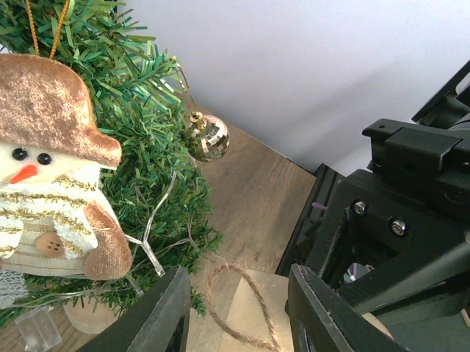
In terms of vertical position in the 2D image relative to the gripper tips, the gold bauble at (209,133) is further up.
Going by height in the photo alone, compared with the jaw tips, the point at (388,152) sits higher.
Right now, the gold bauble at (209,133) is 15.6 cm from the gripper tips.
